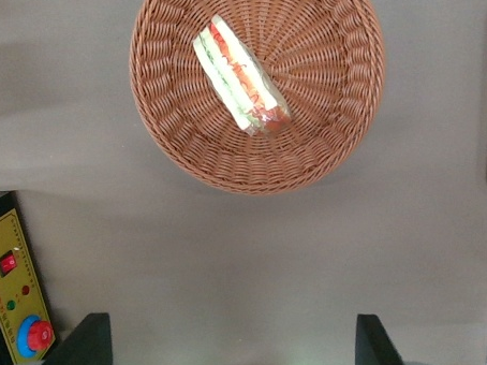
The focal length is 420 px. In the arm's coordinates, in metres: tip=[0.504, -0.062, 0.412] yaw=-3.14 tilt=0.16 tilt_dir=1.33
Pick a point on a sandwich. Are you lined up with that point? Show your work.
Sandwich: at (240, 77)
Going straight down, the gripper lands at: (268, 129)
Offset right in the image ≈ -0.026 m
Offset up in the image ≈ 0.073 m
Image right, in the arm's axes = (cos(yaw), sin(yaw)) = (cos(-3.14), sin(-3.14)) = (-1.000, -0.002)
Image up, in the arm's axes = (-sin(yaw), cos(yaw)) = (0.002, -1.000)
Move = offset right * image right + offset up * image up = -0.026 * (-1.000, -0.002) + 0.073 * (0.002, -1.000) = (0.026, -0.073) m
Goal = tip + move = (0.504, -0.062) + (0.026, -0.073) = (0.530, -0.135) m
Length of the move = sqrt(0.026^2 + (-0.073)^2) = 0.077 m
Lined up (within 0.02 m)? 0.077 >= 0.02, so no
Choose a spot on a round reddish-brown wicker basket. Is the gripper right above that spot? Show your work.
Round reddish-brown wicker basket: at (319, 43)
Going straight down, the gripper lands at: (268, 129)
Offset right in the image ≈ 0.062 m
Offset up in the image ≈ 0.108 m
Image right, in the arm's axes = (cos(yaw), sin(yaw)) = (cos(-3.14), sin(-3.14)) = (-1.000, -0.002)
Image up, in the arm's axes = (-sin(yaw), cos(yaw)) = (0.002, -1.000)
Move = offset right * image right + offset up * image up = 0.062 * (-1.000, -0.002) + 0.108 * (0.002, -1.000) = (-0.062, -0.108) m
Goal = tip + move = (0.504, -0.062) + (-0.062, -0.108) = (0.442, -0.170) m
Length of the move = sqrt((-0.062)^2 + (-0.108)^2) = 0.125 m
Lined up (within 0.02 m)? 0.125 >= 0.02, so no
